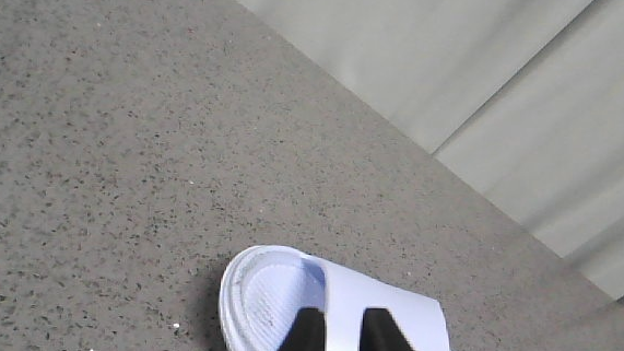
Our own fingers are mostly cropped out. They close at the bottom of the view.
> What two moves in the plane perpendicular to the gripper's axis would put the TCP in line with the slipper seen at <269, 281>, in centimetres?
Left by 3.9 cm / down by 7.3 cm.
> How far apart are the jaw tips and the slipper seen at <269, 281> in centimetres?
~17.7 cm.
